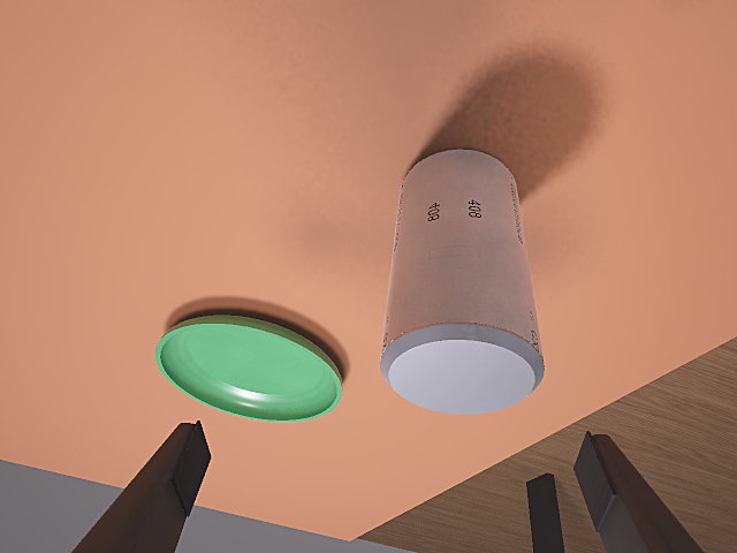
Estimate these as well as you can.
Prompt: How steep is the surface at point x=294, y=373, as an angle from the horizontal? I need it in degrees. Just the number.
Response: 0

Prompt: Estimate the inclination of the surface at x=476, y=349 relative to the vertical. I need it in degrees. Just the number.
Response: 90

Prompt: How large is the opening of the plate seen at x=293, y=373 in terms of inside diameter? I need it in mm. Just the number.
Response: 158

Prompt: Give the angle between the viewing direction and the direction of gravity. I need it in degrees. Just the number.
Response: 48

